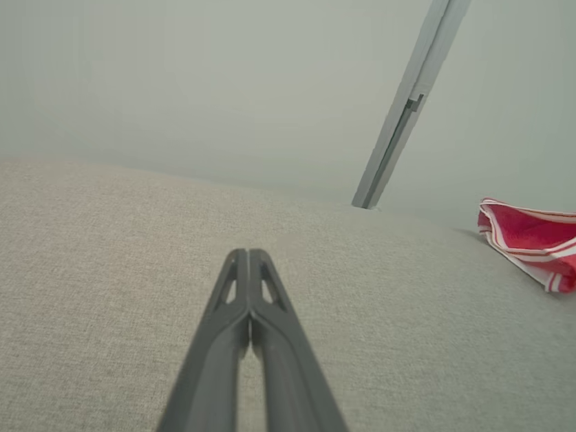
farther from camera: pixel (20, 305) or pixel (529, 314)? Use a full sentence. In terms of distance to the camera, between pixel (20, 305) and pixel (529, 314) the larger belongs to pixel (529, 314).
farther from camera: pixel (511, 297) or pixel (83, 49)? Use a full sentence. In terms of distance to the camera, between pixel (511, 297) and pixel (83, 49) the larger belongs to pixel (83, 49).
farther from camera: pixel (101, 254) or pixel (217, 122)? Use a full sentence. In terms of distance to the camera, between pixel (101, 254) and pixel (217, 122) the larger belongs to pixel (217, 122).
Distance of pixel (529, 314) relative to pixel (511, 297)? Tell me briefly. The 3D distance between pixel (511, 297) and pixel (529, 314) comes to 0.9 inches.
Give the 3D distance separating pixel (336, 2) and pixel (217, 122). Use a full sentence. A straight line from pixel (336, 2) to pixel (217, 122) would be 11.9 inches long.
